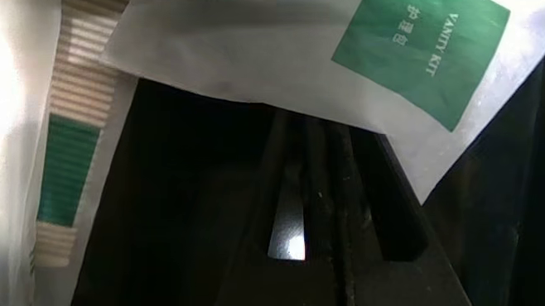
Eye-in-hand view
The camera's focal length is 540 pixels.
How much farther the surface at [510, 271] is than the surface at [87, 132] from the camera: 1.2 in.
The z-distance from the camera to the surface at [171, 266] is 5.9 in.
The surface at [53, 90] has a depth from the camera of 4.7 in.
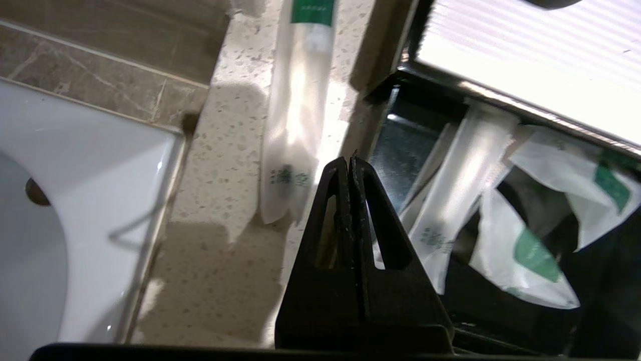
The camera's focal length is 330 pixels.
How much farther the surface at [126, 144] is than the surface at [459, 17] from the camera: 10.3 in.
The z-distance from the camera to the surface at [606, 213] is 7.8 in.
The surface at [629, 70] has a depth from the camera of 7.3 in.
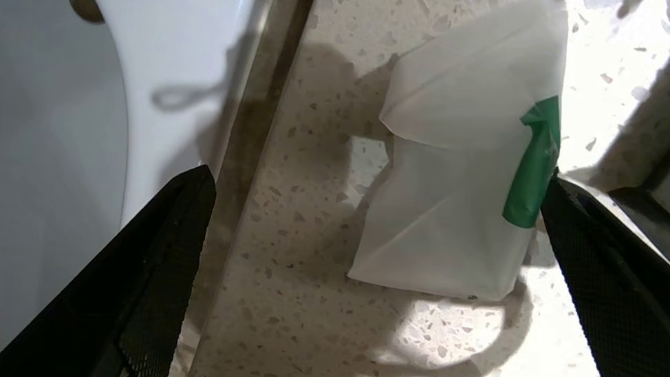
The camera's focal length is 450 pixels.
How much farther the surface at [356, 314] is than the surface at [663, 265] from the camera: 3.0 in.
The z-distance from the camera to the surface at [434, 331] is 6.3 in.
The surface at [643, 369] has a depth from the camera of 3.0 in.
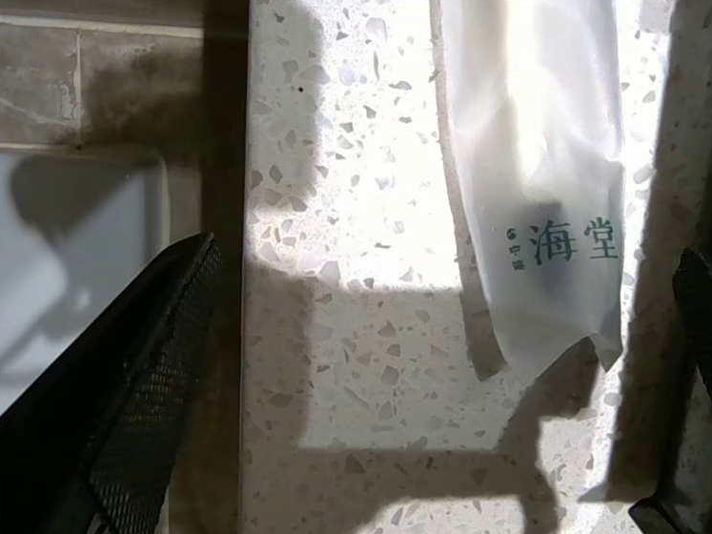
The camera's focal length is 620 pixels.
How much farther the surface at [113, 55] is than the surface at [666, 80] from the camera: 10.3 in.
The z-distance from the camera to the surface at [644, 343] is 6.1 in.
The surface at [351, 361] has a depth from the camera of 6.0 in.
